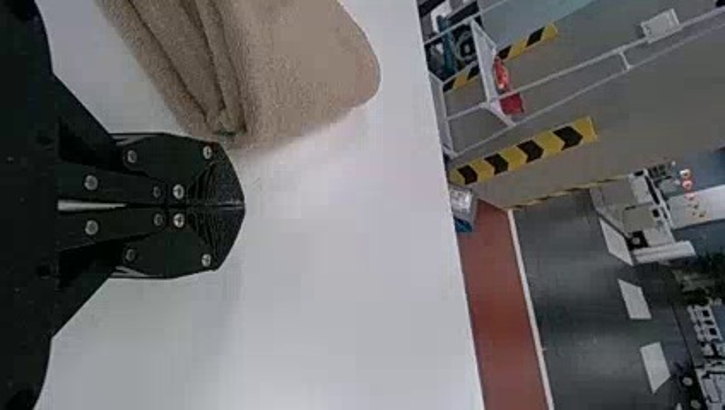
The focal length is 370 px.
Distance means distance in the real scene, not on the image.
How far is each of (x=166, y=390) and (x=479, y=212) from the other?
250.5cm

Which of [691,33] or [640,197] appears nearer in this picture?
[691,33]

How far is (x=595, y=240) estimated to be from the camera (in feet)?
16.68

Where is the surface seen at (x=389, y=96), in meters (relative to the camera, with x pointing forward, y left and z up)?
(0.406, -0.023, 0.117)

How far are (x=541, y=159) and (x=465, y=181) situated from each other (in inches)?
16.95

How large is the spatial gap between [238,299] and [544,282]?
331.9cm

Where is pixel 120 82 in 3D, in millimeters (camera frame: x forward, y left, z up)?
(201, 135, 66)

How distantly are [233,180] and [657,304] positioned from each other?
31.401 feet

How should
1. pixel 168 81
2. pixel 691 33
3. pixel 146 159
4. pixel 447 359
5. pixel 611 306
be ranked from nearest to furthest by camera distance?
pixel 146 159 → pixel 168 81 → pixel 447 359 → pixel 691 33 → pixel 611 306

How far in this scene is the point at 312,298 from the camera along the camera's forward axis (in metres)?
0.26

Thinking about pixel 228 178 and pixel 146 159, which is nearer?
pixel 146 159

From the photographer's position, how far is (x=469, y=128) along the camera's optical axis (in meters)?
2.18

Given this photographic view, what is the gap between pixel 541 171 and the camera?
2132mm

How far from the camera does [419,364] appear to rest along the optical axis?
0.32m

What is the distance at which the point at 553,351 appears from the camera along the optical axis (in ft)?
9.18

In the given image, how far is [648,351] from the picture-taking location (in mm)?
5378

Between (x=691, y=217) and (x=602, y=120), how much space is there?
12.32 meters

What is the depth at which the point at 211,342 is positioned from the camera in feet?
0.65

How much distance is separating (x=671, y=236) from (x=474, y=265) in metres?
7.36

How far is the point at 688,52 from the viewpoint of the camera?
60.78 inches

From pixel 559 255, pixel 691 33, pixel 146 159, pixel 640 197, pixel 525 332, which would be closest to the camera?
pixel 146 159

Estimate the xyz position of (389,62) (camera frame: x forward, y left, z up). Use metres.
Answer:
(0.428, -0.024, 0.163)

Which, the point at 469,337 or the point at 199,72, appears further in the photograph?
the point at 469,337
